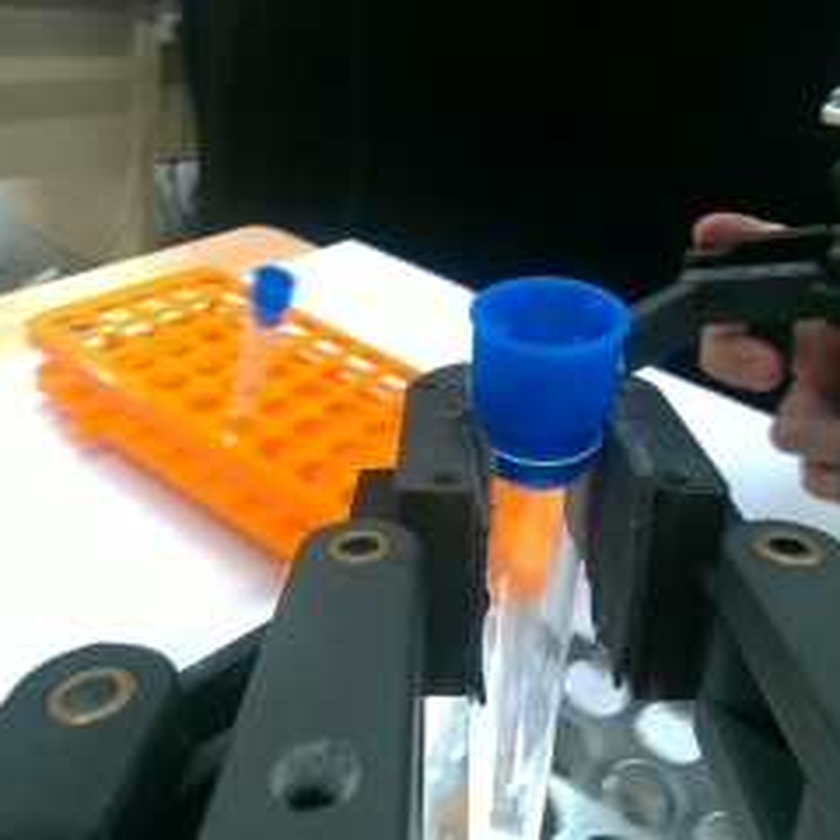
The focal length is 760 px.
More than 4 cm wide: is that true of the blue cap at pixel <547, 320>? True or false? False
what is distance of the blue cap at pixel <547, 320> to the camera 9.3 cm
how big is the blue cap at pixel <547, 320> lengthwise 2.5 cm
